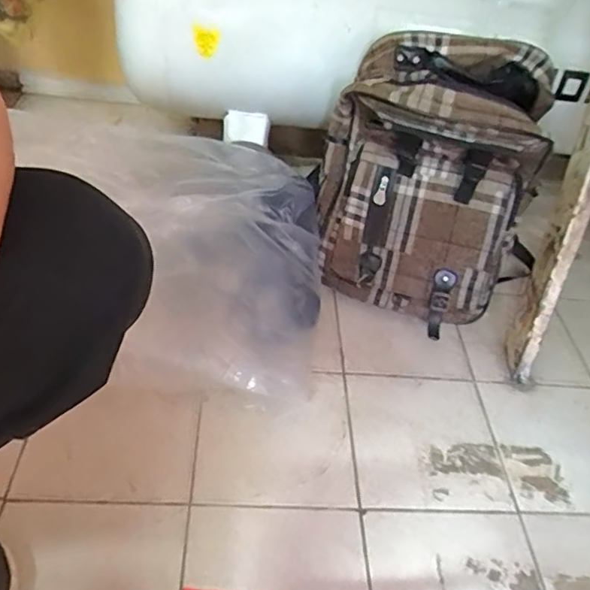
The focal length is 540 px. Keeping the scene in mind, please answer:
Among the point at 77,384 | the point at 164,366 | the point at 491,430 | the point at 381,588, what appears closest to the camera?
the point at 77,384

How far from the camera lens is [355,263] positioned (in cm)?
82.3

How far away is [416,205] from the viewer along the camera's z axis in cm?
80.3

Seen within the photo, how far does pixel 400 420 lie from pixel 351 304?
202mm

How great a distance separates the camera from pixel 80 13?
1039mm

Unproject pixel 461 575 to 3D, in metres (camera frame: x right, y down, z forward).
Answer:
(0.181, 0.305, 0.587)

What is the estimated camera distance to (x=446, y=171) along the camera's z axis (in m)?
0.783

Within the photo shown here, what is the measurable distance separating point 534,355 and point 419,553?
0.329 m

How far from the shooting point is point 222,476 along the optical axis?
640 mm

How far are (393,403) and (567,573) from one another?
27.3cm

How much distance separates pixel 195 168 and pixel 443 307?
1.366 ft

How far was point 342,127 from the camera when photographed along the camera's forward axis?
82.6 cm

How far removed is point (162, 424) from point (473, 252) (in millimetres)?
498

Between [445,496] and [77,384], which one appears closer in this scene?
[77,384]

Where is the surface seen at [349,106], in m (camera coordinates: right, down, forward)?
(0.080, -0.278, 0.788)

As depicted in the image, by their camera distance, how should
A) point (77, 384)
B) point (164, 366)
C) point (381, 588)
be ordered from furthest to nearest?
point (164, 366) → point (381, 588) → point (77, 384)

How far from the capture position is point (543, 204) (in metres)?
1.160

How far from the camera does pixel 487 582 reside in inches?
23.00

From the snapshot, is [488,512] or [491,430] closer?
[488,512]

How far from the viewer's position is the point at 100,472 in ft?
2.051

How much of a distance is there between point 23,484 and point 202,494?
7.86 inches

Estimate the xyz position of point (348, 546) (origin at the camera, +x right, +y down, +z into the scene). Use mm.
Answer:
(60, 282, 606)
